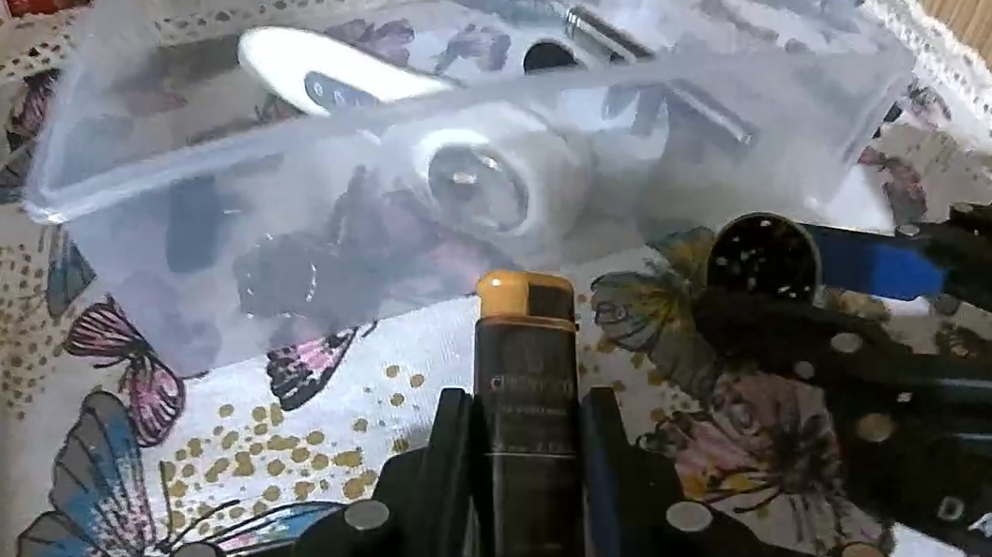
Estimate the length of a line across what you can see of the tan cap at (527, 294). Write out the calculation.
True size ~ 2.2 cm
Opposite edges: (477, 293), (572, 296)
Apparent size = sqrt((572 - 477)**2 + (296 - 293)**2) = 95 px
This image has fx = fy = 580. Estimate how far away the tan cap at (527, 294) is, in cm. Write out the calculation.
Distance = focal length * true size / apparent size = 580 * 2.2 / 95 = 13.4 cm
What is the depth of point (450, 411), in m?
0.11
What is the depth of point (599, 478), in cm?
9.5
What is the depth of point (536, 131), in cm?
12.3
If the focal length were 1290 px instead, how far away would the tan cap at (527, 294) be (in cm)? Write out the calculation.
Distance = focal length * true size / apparent size = 1290 * 2.2 / 95 = 29.9 cm
